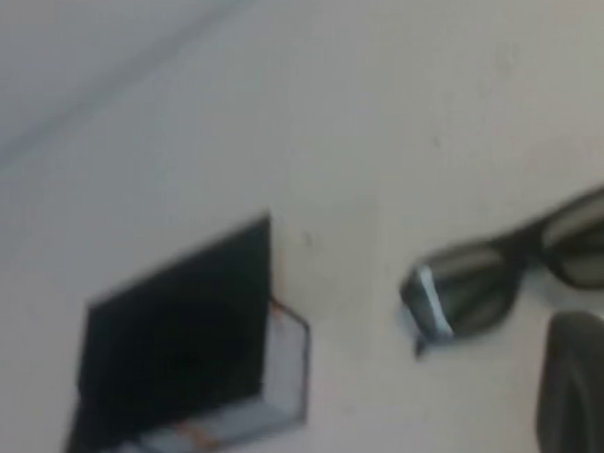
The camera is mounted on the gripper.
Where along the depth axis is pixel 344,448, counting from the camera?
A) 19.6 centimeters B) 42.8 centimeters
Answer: B
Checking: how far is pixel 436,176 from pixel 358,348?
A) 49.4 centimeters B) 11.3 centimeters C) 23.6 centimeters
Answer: B
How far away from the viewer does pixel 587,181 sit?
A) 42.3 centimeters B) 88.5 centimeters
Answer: A
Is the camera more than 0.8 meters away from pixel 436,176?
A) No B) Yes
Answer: A
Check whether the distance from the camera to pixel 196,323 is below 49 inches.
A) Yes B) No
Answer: A
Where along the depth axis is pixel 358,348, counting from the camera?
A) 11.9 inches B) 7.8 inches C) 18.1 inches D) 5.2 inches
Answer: C
